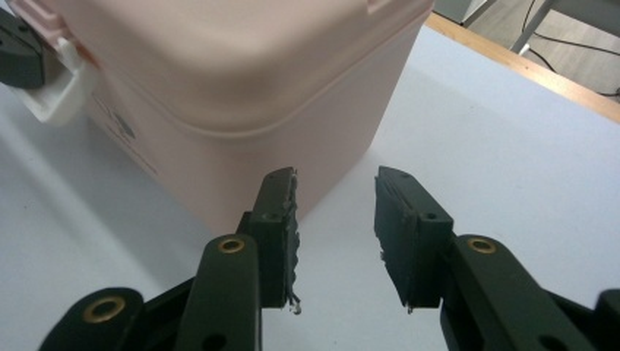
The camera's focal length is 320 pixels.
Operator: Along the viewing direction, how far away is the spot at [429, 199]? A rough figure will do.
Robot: 0.08 metres
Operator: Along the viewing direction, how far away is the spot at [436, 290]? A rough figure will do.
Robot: 0.08 metres
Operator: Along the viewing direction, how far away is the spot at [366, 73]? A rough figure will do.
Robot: 0.15 metres
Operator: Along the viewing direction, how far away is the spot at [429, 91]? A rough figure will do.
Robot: 0.32 metres
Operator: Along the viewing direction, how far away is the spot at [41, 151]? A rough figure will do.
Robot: 0.24 metres
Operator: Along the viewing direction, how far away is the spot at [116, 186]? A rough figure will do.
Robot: 0.23 metres
